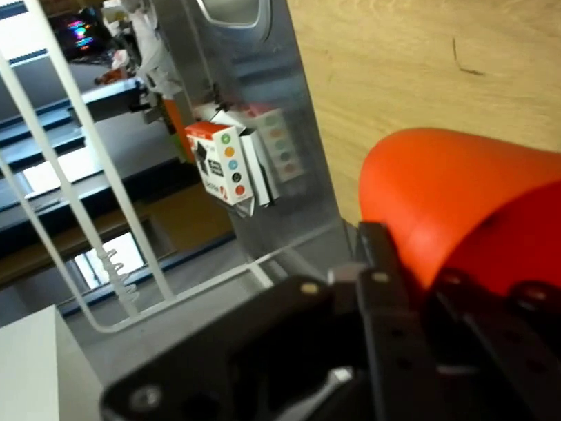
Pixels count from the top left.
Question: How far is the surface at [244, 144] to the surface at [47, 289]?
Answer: About 2313 mm apart.

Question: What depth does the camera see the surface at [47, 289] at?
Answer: Depth: 2973 mm.

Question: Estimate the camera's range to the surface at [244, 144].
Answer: It's roughly 1144 mm from the lens.

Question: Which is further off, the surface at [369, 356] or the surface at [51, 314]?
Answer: Looks like the surface at [51, 314].

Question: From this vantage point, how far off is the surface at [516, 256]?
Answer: 190 mm or so.

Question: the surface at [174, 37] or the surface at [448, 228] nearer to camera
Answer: The surface at [448, 228], by the look of it.

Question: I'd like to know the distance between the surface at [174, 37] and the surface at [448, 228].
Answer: That's roughly 1226 mm.

